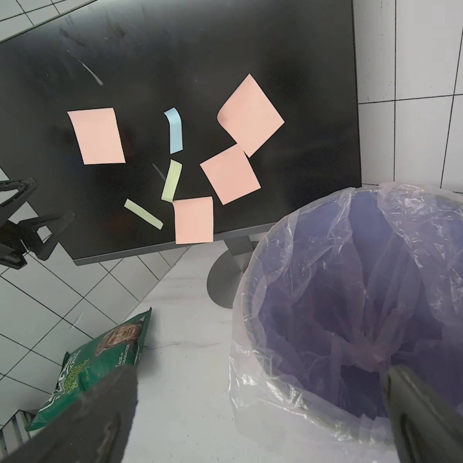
Input: Determine if the end effector, advanced 0.8 m along its pointing direction, would still be short of the black monitor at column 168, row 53.
Output: No
Input: Given the gripper's current pointing direction, how far ahead of the fingertips is the blue sticky note?
Output: 0.358 m
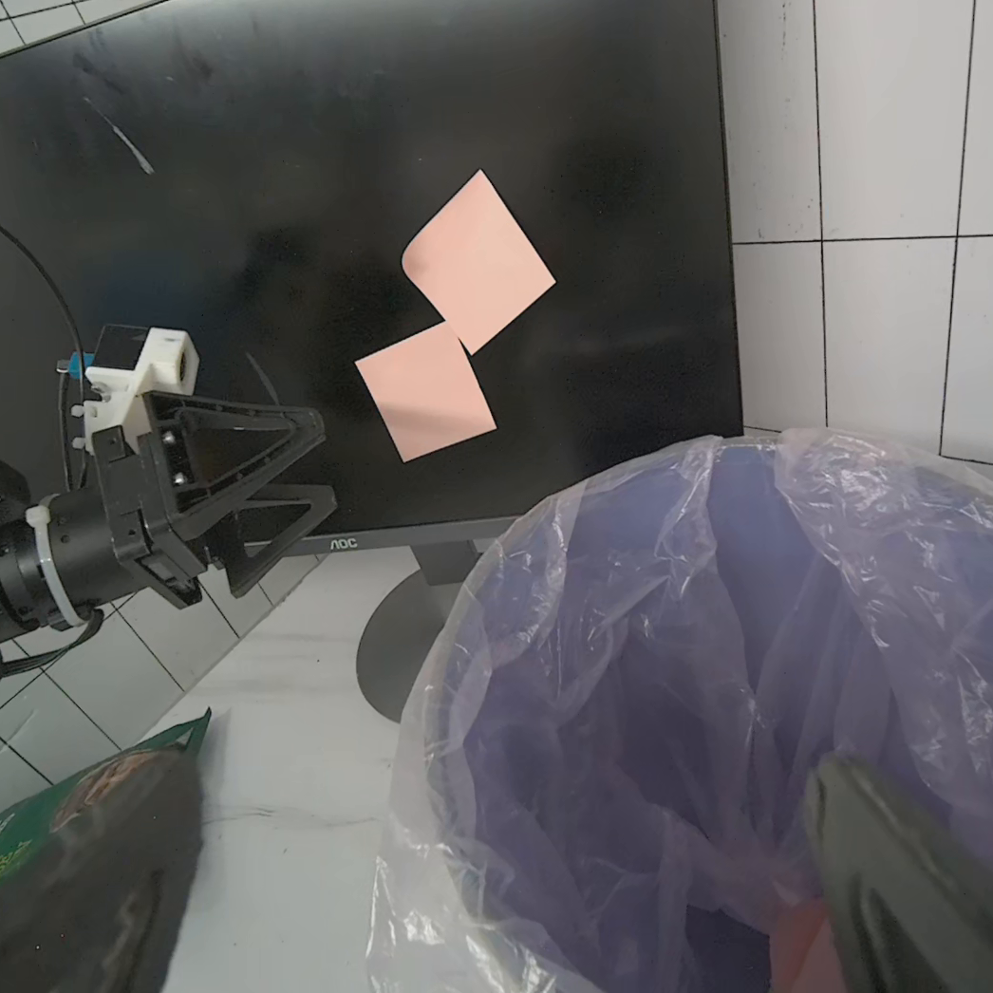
Input: Determine if the end effector, advanced 0.5 m along its pointing direction, would still be short of the sticky note at column 472, row 264.
Output: No
Input: Given the gripper's current pointing direction, how far ahead of the fingertips is the bin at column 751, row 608?
Output: 0.214 m
